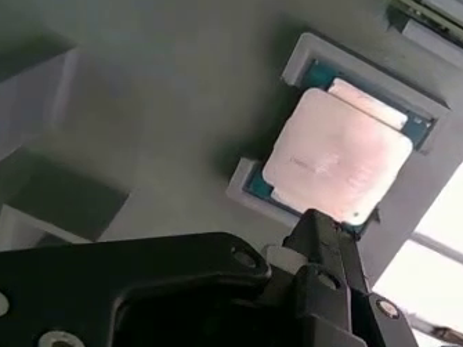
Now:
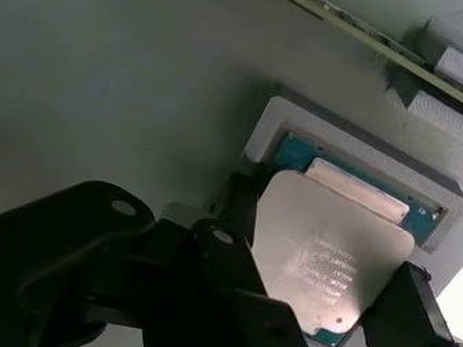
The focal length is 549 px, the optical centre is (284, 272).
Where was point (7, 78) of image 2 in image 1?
[103, 26]
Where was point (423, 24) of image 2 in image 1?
out of view
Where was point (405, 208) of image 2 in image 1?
[404, 117]
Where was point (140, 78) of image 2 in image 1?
[203, 23]
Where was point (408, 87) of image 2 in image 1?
[403, 21]
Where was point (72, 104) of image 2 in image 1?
[151, 46]
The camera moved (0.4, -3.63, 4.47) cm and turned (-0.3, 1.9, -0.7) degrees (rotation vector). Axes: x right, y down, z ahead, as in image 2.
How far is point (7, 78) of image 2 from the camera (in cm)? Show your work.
In image 1: (103, 26)
Lens distortion: small
Without the rotation = (103, 26) rotated by (0.3, -1.9, 0.7) degrees = (85, 17)
Shift in x = 85 - 7 = 78 px
Pixels from centre = 85 - 284 = -199 px
Depth = (focal length × move right - pixels from centre × move ahead) / shift = (549 × 0.4 - (-199) × 4.47) / 78 = (219.6 - (-889.53)) / 78 = 1109.13 / 78 = 14.2 cm
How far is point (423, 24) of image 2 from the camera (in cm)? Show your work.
In image 1: out of view, so can't triangulate
Depth by eye ≈ 12.9 cm
